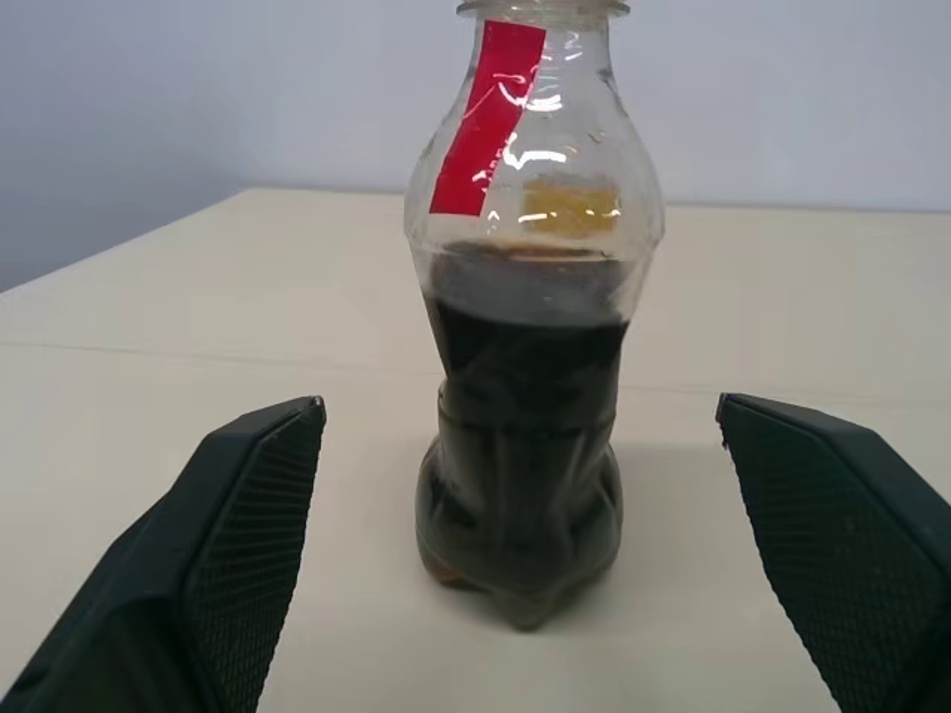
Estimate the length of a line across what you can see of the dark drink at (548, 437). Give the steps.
Physical size ≈ 4.2 cm
Endpoints: (440, 434), (607, 440)
Size in pixels = sqrt((607 - 440)^2 + (440 - 434)^2) = 167 px
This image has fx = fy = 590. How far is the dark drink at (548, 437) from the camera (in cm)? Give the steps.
Distance = focal length * physical size / size in pixels = 590 * 4.2 / 167 = 14.8 cm
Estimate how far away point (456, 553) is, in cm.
15.6
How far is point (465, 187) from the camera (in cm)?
12.3
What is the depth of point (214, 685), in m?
0.061
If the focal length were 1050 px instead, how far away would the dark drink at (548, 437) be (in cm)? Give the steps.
Distance = focal length * physical size / size in pixels = 1050 * 4.2 / 167 = 26.4 cm
